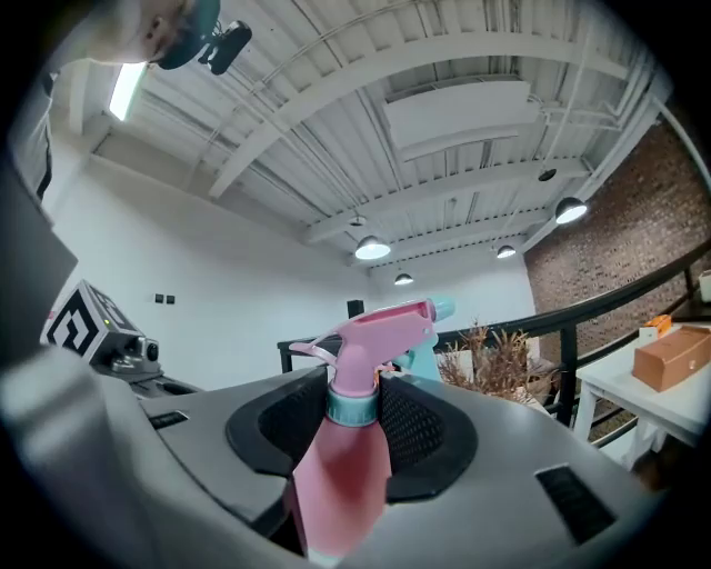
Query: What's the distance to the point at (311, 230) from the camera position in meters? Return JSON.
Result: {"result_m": 3.87}
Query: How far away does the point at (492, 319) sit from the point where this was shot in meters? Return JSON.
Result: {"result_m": 5.21}
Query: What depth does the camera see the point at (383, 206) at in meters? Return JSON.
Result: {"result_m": 3.10}
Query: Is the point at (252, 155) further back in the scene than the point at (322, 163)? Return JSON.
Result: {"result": false}
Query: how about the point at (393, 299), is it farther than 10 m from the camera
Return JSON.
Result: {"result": false}
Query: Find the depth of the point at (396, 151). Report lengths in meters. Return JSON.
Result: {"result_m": 2.17}
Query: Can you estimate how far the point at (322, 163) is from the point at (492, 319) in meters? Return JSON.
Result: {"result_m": 7.07}
